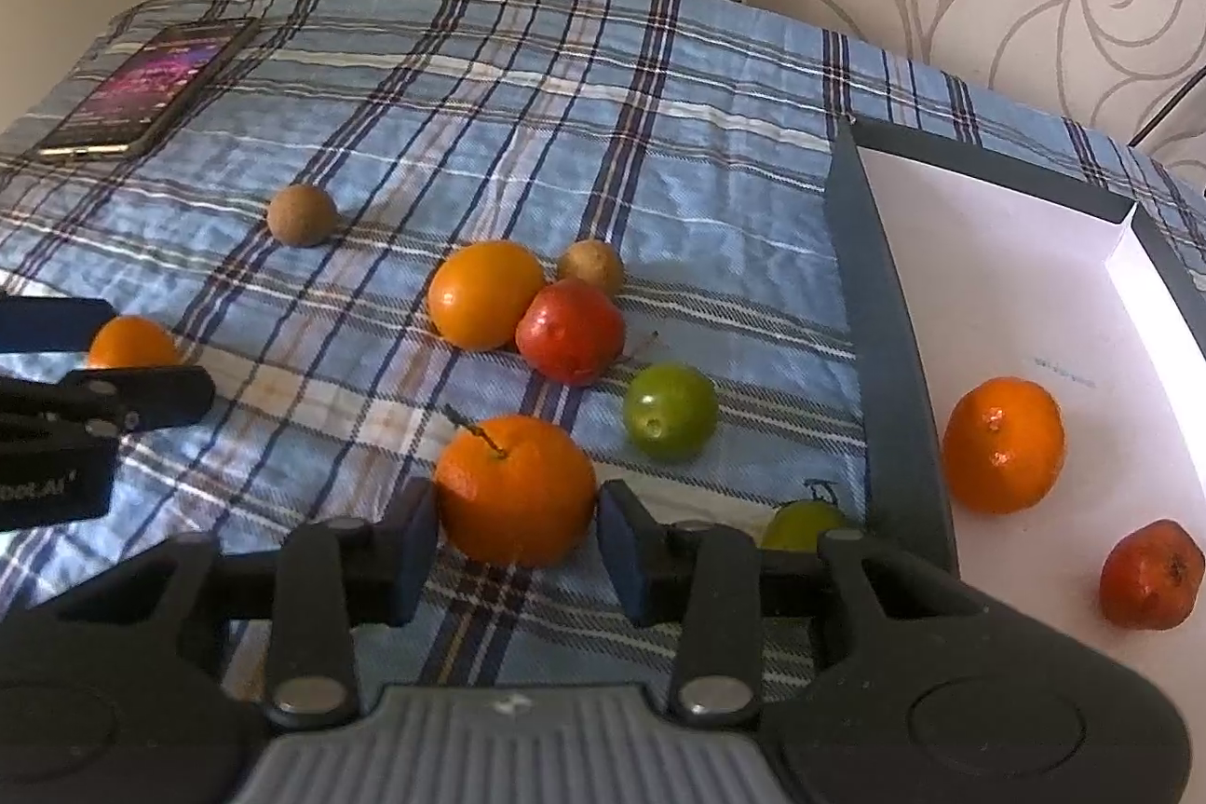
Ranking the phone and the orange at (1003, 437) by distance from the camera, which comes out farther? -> the phone
